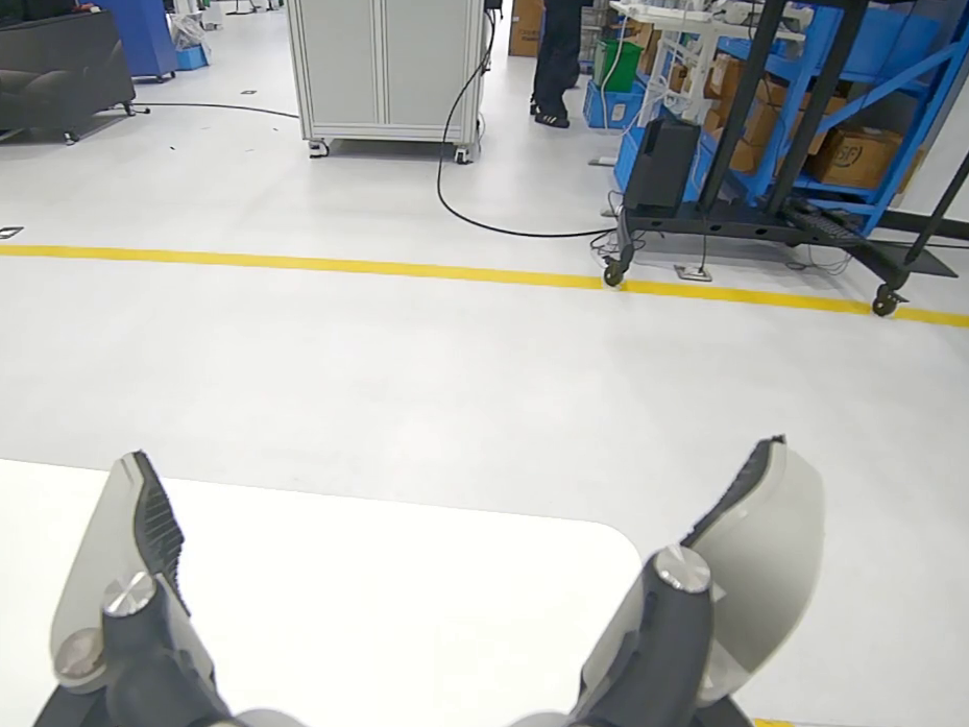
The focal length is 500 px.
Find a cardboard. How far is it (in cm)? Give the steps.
Position in the image: (854, 155)
Endpoints: (849, 187), (859, 128)
Span in the image = sqrt((859 - 849)^2 + (187 - 128)^2) = 60 px
Physical span: about 23.5 cm
Distance = focal length * physical span / span in the image = 500 * 23.5 / 60 = 195.8 cm
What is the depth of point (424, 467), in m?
1.17
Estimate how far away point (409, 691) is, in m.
0.29
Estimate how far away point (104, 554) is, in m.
0.09
